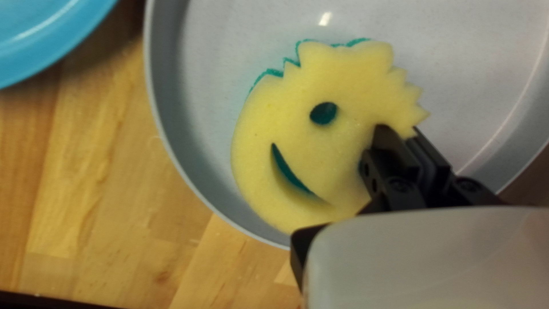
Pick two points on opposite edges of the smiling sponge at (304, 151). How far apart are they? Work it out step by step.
True size ≈ 10.1 cm
Opposite edges: (260, 216), (381, 41)
Apparent size = √((381 - 260)² + (216 - 41)²) = 213 px
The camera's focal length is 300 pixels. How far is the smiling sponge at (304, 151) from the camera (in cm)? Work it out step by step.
Distance = focal length · true size / apparent size = 300 · 10.1 / 213 = 14.2 cm
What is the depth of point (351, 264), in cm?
6.8
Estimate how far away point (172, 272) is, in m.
0.23
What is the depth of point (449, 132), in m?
0.21
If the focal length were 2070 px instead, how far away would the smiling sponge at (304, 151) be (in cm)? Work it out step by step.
Distance = focal length · true size / apparent size = 2070 · 10.1 / 213 = 98.2 cm
